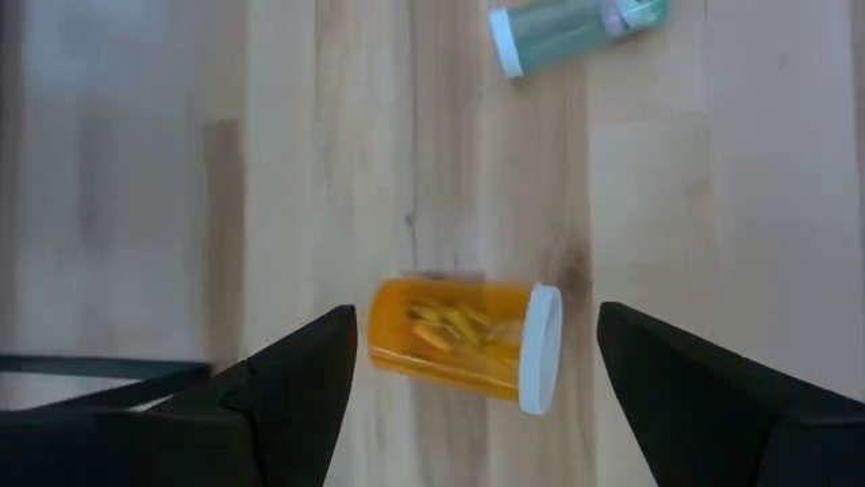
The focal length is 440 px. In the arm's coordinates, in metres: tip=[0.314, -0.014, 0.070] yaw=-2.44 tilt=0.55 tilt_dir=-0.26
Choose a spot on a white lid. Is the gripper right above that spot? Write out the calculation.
White lid: pixel (542, 329)
Spot straight below the gripper: (516, 312)
Gap right in the picture ≈ 0.011 m
Gap up in the picture ≈ -0.004 m
Picture right, in the arm's axes = (cos(yaw), sin(yaw)) = (cos(-2.44), sin(-2.44)) = (-0.764, -0.645)
Picture up, in the arm's axes = (-sin(yaw), cos(yaw)) = (0.645, -0.764)
Move = gap right × picture right + gap up × picture up = 0.011 × (-0.764, -0.645) + (-0.004) × (0.645, -0.764) = (-0.011, -0.004) m
New position = tip + move = (0.314, -0.014) + (-0.011, -0.004) = (0.303, -0.018) m
Distance to move = √((-0.011)² + (-0.004)²) = 0.012 m
Lined up (within 0.02 m)? 0.012 < 0.02, so yes
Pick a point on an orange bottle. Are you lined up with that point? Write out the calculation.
Orange bottle: pixel (464, 333)
Spot straight below the gripper: (516, 312)
Gap right in the picture ≈ -0.019 m
Gap up in the picture ≈ -0.007 m
Picture right, in the arm's axes = (cos(yaw), sin(yaw)) = (cos(-2.44), sin(-2.44)) = (-0.764, -0.645)
Picture up, in the arm's axes = (-sin(yaw), cos(yaw)) = (0.645, -0.764)
Move = gap right × picture right + gap up × picture up = -0.019 × (-0.764, -0.645) + (-0.007) × (0.645, -0.764) = (0.010, 0.018) m
New position = tip + move = (0.314, -0.014) + (0.010, 0.018) = (0.324, 0.004) m
Distance to move = √(0.010² + 0.018²) = 0.021 m
Lined up (within 0.02 m)? 0.021 ≥ 0.02, so no
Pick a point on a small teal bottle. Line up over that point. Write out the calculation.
Small teal bottle: pixel (548, 31)
Spot straight below the gripper: (516, 312)
Gap right in the picture ≈ 0.014 m
Gap up in the picture ≈ 0.110 m
Picture right, in the arm's axes = (cos(yaw), sin(yaw)) = (cos(-2.44), sin(-2.44)) = (-0.764, -0.645)
Picture up, in the arm's axes = (-sin(yaw), cos(yaw)) = (0.645, -0.764)
Move = gap right × picture right + gap up × picture up = 0.014 × (-0.764, -0.645) + 0.110 × (0.645, -0.764) = (0.060, -0.093) m
New position = tip + move = (0.314, -0.014) + (0.060, -0.093) = (0.374, -0.107) m
Distance to move = √(0.060² + (-0.093)²) = 0.111 m
Lined up before moving (within 0.02 m)? 0.111 ≥ 0.02, so no
